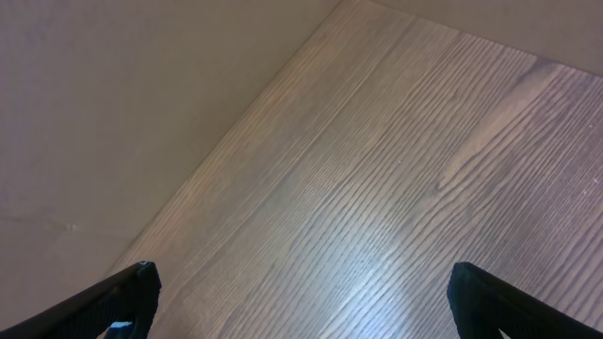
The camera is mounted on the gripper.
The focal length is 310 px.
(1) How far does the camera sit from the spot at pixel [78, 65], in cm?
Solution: Approx. 37.9 centimetres.
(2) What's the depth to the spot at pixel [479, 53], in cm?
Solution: Approx. 48.5 centimetres.
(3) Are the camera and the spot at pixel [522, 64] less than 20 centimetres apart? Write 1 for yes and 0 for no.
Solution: 0
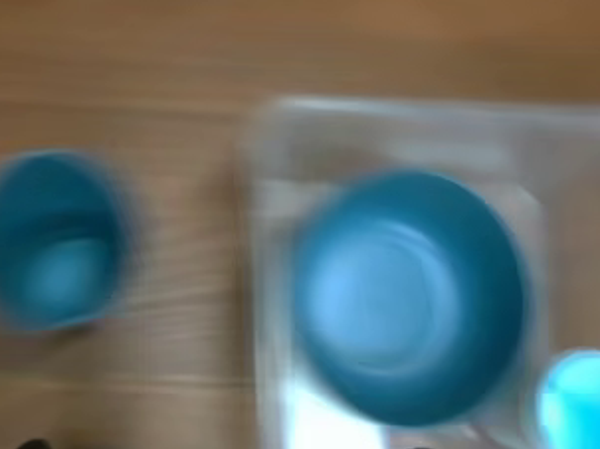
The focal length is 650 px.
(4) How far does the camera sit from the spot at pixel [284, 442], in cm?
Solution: Approx. 47.6 centimetres.
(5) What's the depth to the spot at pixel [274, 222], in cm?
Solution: Approx. 51.2 centimetres.
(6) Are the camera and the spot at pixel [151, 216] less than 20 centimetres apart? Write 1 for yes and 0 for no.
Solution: 0
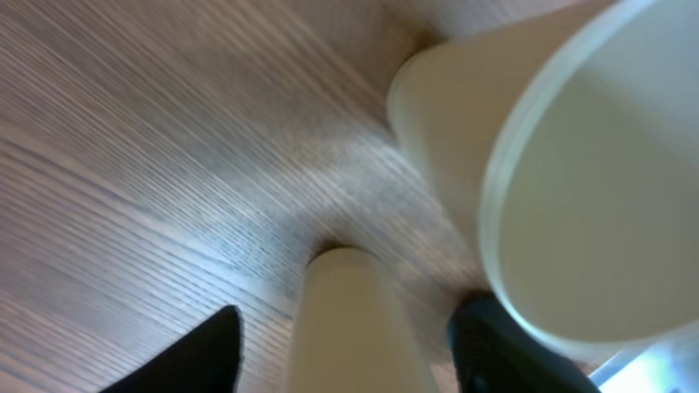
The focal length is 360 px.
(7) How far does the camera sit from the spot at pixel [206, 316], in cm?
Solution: Approx. 27.8 centimetres.
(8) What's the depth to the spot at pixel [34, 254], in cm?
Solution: Approx. 24.8 centimetres.
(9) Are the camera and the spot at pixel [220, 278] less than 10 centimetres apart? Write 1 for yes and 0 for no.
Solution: 0
